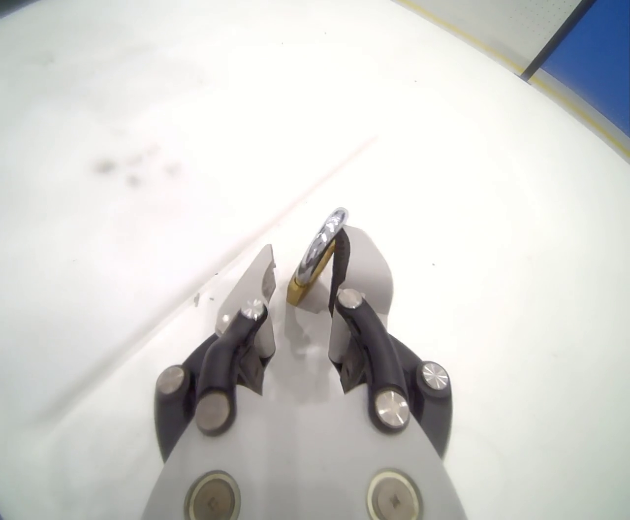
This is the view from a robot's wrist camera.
Distance between the white table at (442,148) and the brass padlock at (300,290) please
Answer in mm. Tell me briefly. The distance is about 192 mm.
Estimate the distance that separates point (116,343) and point (282,18). Answer in mm. Tell me briefly. Estimated: 356 mm.
Along the viewing direction, how far away is the brass padlock at (300,290) (mm)? Tell me briefly. Roughly 117 mm.
Find the real distance, not the image one, between point (205,22) and point (560,145). Answer in mm. Tell me briefly. Just about 413 mm.
Does the white table at (442,148) fall at a range of less than 100 mm from the camera? Yes or no? no
Report the depth value at point (282,18). Answer in mm. Tell me briefly. It's roughly 263 mm from the lens.
